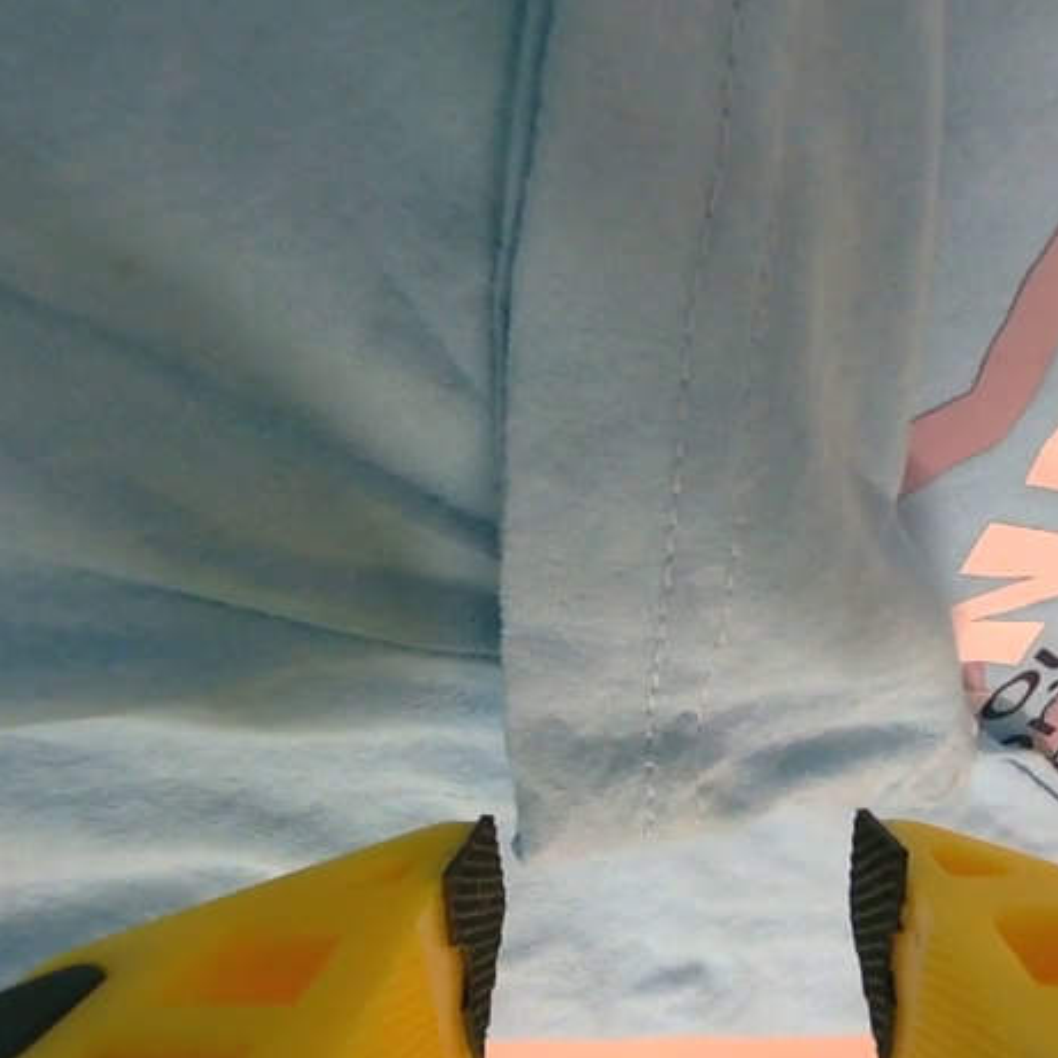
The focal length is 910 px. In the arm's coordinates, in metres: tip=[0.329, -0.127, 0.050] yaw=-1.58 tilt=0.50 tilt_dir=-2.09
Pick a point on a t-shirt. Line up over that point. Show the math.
T-shirt: pixel (666, 425)
Spot straight below the gripper: (606, 737)
Error right in the image: about 0.013 m
Error up in the image: about 0.034 m
Image right, in the arm's axes = (cos(yaw), sin(yaw)) = (cos(-1.58), sin(-1.58)) = (-0.009, -1.000)
Image up, in the arm's axes = (-sin(yaw), cos(yaw)) = (1.000, -0.009)
Move = error right * image right + error up * image up = 0.013 * (-0.009, -1.000) + 0.034 * (1.000, -0.009) = (0.034, -0.013) m
Target = tip + move = (0.329, -0.127) + (0.034, -0.013) = (0.363, -0.140) m
Distance to move = sqrt(0.034^2 + (-0.013)^2) = 0.036 m
Lined up before the move (within 0.02 m)? 0.036 >= 0.02, so no
